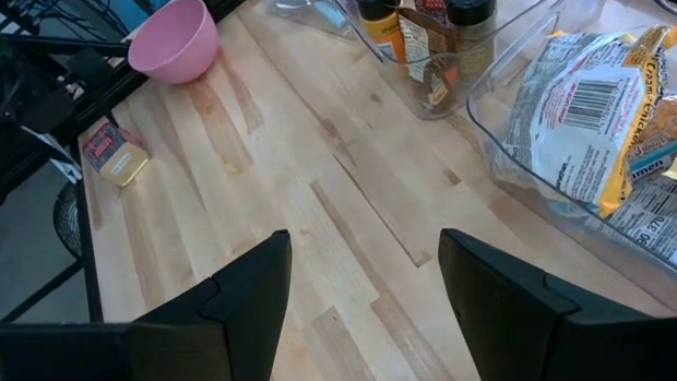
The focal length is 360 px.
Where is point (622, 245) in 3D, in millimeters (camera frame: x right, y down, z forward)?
(226, 43, 279)

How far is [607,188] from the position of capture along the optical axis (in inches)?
8.55

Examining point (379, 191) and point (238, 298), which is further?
point (379, 191)

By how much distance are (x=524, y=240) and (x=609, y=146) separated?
0.392 feet

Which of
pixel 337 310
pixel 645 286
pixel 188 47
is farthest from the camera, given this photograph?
pixel 188 47

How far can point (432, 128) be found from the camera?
1.274 ft

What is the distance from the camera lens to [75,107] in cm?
67.0

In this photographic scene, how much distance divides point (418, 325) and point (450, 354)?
34 millimetres

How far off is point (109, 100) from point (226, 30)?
0.833 ft

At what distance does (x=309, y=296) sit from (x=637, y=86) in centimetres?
30.9

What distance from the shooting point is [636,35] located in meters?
0.222

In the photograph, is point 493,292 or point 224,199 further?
point 224,199

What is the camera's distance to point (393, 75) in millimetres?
438

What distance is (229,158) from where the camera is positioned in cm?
48.5

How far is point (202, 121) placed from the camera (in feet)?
1.767

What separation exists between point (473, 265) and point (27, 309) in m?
2.420

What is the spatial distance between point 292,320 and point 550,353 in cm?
32.4

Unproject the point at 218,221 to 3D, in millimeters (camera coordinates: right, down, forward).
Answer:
(-151, 38, 448)

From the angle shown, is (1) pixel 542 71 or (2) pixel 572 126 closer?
(2) pixel 572 126

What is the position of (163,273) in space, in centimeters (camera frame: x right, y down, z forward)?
(-22.1, 10.5, 44.8)

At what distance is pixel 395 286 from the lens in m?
0.335

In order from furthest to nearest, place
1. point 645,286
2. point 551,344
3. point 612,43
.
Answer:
1. point 645,286
2. point 612,43
3. point 551,344

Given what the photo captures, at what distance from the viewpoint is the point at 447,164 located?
1.198 ft
